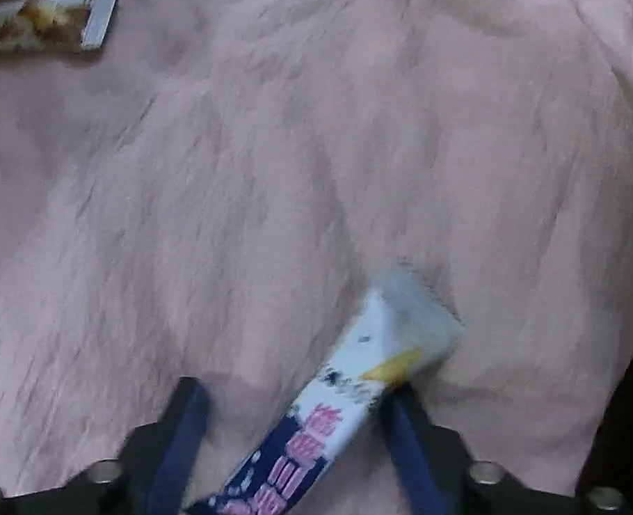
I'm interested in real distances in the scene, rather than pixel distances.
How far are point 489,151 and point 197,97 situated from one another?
100 millimetres

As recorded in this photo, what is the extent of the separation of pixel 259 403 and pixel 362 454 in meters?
0.033

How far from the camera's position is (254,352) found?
11.4 cm

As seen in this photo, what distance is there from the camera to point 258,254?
0.394ft

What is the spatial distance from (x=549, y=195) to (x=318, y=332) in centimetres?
9.7

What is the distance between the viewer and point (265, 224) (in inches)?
4.81

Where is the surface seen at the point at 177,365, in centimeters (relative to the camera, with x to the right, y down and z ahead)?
(-3.8, 2.9, 11.0)

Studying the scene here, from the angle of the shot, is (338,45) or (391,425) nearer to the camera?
(391,425)

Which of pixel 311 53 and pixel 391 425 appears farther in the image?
pixel 311 53

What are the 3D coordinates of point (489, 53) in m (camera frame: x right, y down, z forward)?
(0.070, -0.082, 0.148)

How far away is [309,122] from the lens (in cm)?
13.0

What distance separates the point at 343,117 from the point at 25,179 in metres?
0.104

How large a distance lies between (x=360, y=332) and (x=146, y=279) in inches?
2.38

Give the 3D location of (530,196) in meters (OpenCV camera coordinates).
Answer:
(0.076, -0.022, 0.138)

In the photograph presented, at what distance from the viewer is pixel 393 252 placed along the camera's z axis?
127 mm

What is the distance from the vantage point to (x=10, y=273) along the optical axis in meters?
0.106

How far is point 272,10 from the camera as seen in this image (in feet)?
0.448

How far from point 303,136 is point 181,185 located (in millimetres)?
40

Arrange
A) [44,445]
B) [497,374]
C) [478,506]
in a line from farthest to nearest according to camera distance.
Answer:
[497,374]
[44,445]
[478,506]

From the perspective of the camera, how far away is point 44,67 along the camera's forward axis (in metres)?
0.120

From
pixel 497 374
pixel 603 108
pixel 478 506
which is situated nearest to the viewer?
pixel 478 506

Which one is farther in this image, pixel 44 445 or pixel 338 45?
pixel 338 45

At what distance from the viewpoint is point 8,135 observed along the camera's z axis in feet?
0.372
